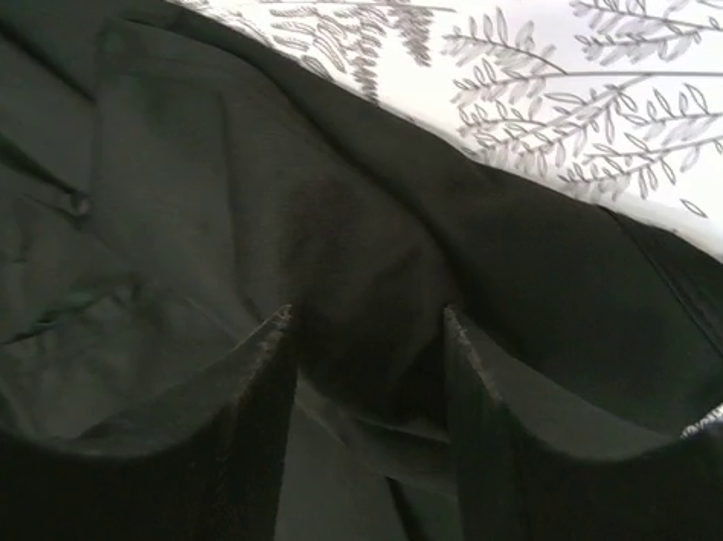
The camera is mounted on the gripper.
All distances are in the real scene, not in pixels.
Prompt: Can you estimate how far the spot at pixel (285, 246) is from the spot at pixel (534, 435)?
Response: 0.097 m

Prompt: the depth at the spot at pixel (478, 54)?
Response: 0.157 m

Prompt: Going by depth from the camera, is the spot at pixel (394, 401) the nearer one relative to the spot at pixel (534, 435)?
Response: no

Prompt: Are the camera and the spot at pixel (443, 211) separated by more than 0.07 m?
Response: yes

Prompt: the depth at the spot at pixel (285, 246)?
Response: 0.156 m

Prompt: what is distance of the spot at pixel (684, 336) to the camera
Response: 0.137 m

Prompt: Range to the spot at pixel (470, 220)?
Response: 0.154 m

